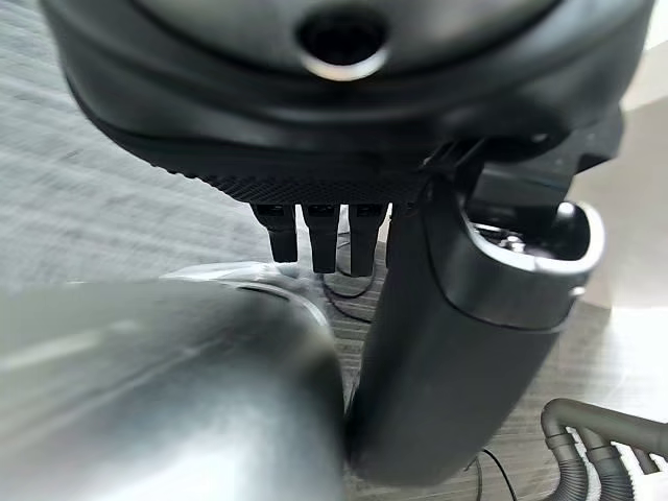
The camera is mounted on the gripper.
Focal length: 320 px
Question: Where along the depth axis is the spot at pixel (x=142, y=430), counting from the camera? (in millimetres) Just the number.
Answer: 90

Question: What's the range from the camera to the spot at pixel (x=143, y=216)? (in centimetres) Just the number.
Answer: 50.1

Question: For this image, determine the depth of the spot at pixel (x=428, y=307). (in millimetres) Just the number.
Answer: 60

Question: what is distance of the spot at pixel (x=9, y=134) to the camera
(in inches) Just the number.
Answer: 17.3

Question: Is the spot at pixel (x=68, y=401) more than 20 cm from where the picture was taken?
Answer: no

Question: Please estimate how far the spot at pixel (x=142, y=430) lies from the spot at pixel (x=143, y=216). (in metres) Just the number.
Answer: 0.506

